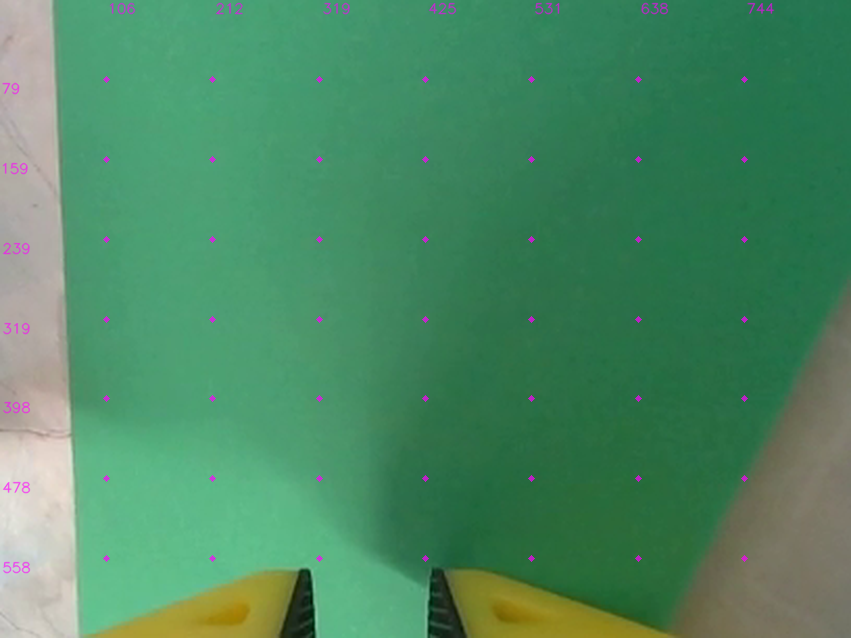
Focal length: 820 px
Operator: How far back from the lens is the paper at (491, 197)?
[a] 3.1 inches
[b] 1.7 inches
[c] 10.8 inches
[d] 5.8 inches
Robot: a
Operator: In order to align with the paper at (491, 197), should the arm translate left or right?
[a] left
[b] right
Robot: b
